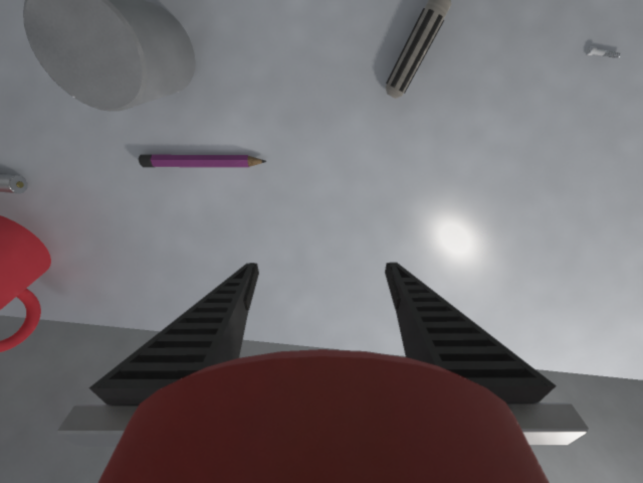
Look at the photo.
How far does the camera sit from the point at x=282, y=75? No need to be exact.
Approximately 18 centimetres
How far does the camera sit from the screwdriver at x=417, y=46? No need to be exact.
Approximately 16 centimetres
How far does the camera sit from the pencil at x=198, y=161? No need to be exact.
Approximately 20 centimetres
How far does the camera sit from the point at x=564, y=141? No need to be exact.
Approximately 21 centimetres
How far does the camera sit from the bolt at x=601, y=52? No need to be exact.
Approximately 17 centimetres
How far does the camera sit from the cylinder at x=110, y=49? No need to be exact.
Approximately 11 centimetres
